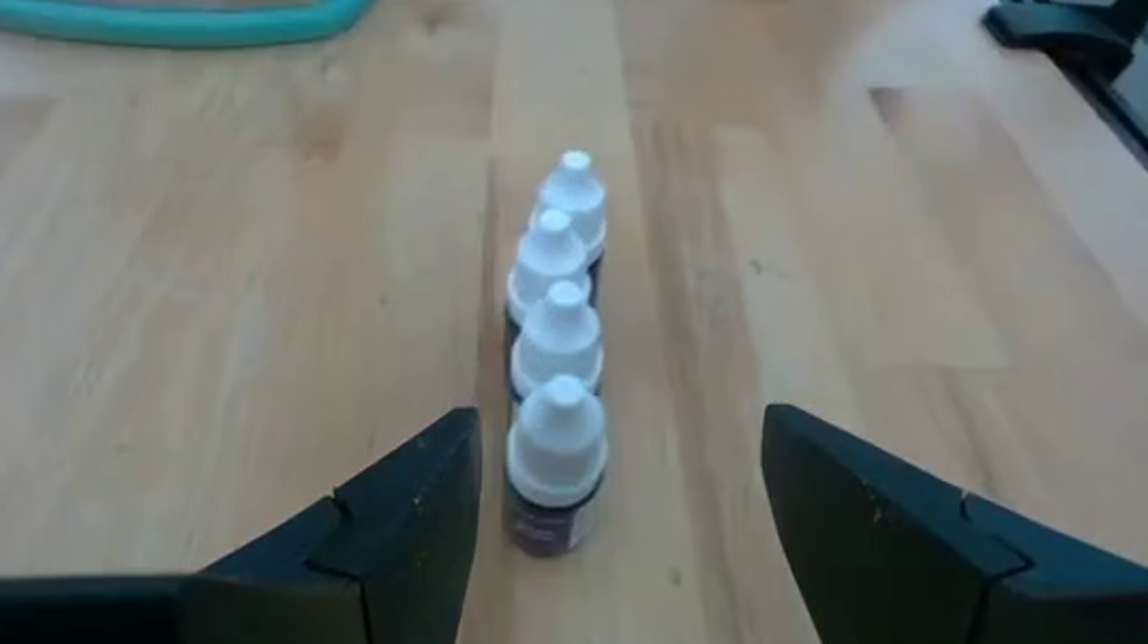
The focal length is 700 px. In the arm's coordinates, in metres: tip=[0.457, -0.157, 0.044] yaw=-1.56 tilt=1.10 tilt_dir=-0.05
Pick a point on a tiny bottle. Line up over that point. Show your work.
Tiny bottle: pixel (555, 443)
Going straight down, the gripper lands at: (604, 471)
Offset right in the picture ≈ -0.009 m
Offset up in the picture ≈ 0.000 m
Picture right, in the arm's axes = (cos(yaw), sin(yaw)) = (cos(-1.56), sin(-1.56)) = (0.011, -1.000)
Picture up, in the arm's axes = (-sin(yaw), cos(yaw)) = (1.000, 0.011)
Move = offset right × picture right + offset up × picture up = -0.009 × (0.011, -1.000) + 0.000 × (1.000, 0.011) = (0.000, 0.009) m
Goal = tip + move = (0.457, -0.157) + (0.000, 0.009) = (0.457, -0.148) m
Length of the move = √(0.000² + 0.009²) = 0.009 m
Lined up already (within 0.02 m)? 0.009 < 0.02, so yes
